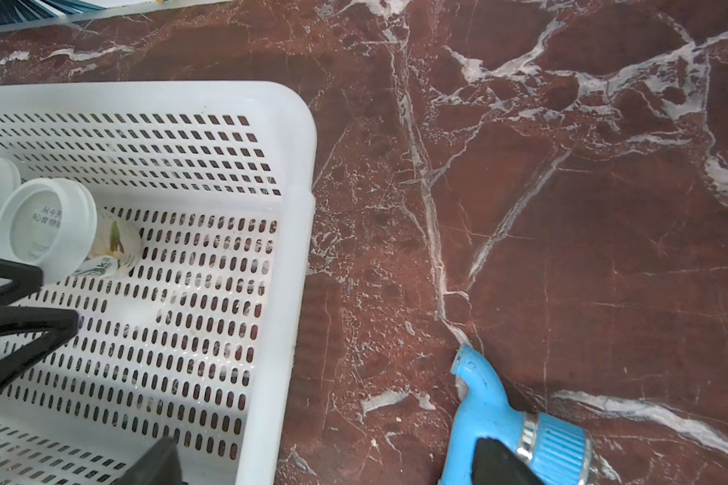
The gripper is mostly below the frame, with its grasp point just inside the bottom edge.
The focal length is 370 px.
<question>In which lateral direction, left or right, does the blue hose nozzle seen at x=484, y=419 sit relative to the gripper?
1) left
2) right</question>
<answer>2</answer>
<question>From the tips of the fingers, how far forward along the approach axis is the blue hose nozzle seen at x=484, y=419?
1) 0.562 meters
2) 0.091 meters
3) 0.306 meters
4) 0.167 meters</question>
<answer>2</answer>
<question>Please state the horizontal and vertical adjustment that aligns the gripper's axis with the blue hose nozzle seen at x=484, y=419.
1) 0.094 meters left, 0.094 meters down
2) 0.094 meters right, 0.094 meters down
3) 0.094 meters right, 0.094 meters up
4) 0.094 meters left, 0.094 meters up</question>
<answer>2</answer>
